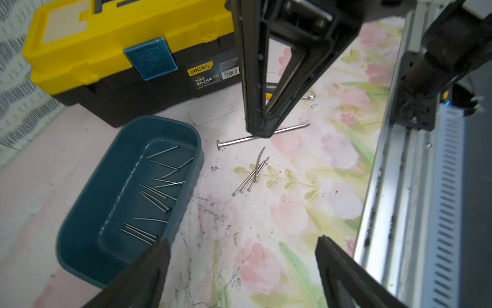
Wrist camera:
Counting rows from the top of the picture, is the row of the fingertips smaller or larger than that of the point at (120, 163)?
larger
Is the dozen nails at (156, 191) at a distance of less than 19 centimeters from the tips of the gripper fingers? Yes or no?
no
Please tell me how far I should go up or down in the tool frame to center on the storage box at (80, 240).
down by 15.5 centimeters
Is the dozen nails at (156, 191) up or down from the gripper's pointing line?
down
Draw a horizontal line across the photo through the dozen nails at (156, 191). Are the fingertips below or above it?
below
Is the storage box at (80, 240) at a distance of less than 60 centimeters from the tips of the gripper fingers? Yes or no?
yes
